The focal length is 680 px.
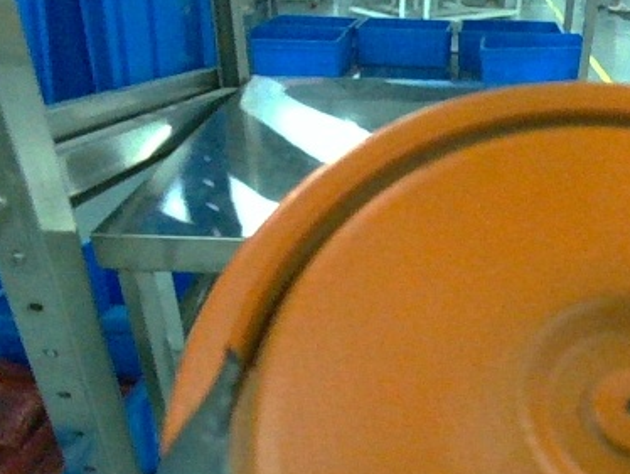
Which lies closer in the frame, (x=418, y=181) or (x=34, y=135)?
(x=418, y=181)

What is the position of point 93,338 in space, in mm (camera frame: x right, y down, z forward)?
(-204, 96, 661)

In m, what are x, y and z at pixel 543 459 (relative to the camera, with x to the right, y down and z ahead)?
(0.033, 0.032, 0.093)

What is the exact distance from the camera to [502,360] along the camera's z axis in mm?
100

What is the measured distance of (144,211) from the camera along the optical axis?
0.70m

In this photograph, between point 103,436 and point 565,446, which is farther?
point 103,436

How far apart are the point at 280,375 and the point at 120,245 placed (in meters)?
0.58

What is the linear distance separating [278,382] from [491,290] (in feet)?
0.12

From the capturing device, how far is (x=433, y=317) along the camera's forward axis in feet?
0.34

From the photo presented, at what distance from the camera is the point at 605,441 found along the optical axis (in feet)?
0.30

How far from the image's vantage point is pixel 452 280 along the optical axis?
107 millimetres

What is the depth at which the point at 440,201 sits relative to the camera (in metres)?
0.11

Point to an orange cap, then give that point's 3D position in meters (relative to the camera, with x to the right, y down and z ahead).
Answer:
(600,414), at (0.042, 0.026, 0.093)

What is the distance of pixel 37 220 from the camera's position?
0.58 meters

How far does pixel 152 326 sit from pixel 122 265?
7.7 centimetres

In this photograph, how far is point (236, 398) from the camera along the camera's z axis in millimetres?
105

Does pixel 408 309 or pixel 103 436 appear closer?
pixel 408 309
